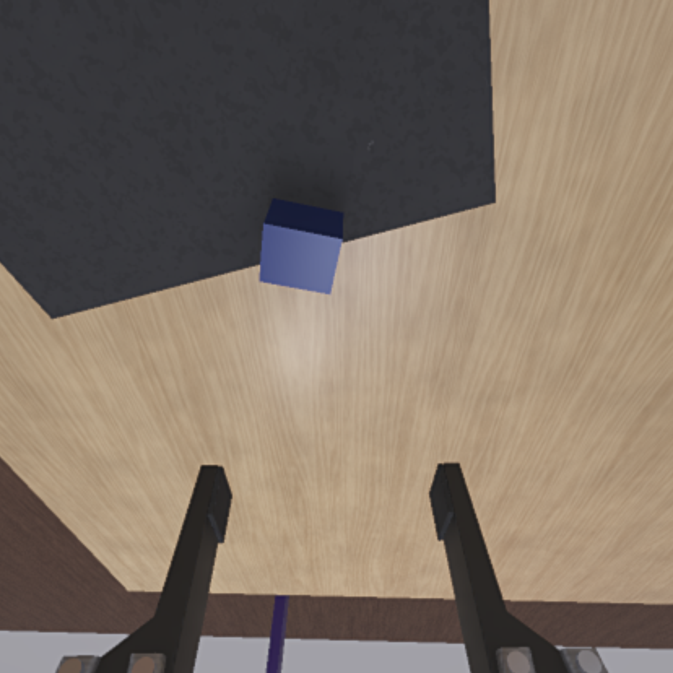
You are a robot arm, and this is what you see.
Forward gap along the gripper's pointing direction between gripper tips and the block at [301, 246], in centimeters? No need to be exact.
17
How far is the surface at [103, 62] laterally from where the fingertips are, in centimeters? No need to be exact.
12 left
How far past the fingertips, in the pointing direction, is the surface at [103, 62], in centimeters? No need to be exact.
21
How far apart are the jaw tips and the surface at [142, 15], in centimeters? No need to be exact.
25
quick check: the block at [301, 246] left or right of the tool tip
left
